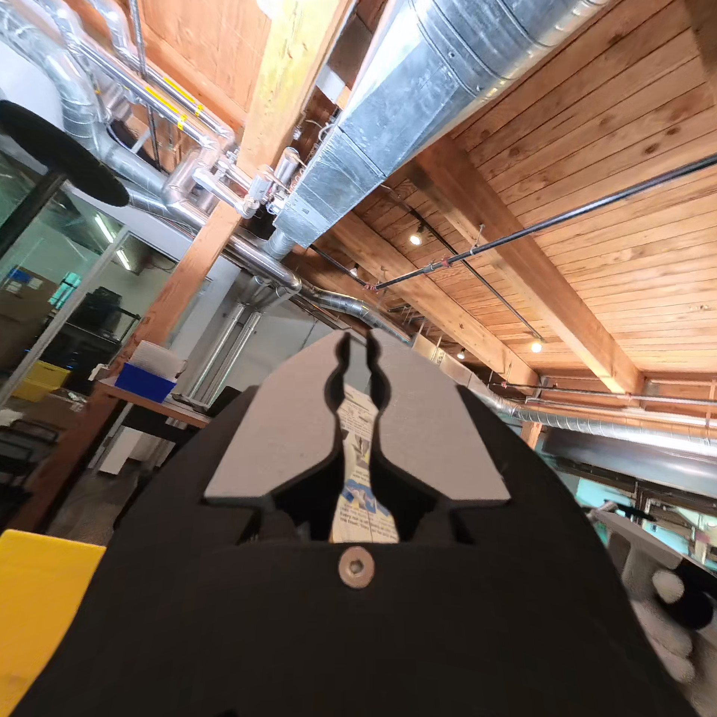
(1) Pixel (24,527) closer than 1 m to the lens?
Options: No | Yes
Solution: No
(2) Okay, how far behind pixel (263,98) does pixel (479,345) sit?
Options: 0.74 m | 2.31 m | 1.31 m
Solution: 2.31 m
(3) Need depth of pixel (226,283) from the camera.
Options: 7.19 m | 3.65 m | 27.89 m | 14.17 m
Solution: 3.65 m
